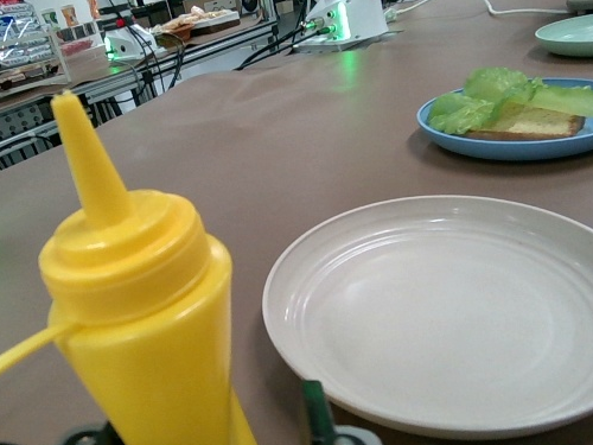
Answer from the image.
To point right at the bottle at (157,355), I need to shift 1 centimeter left and 4 centimeters up.
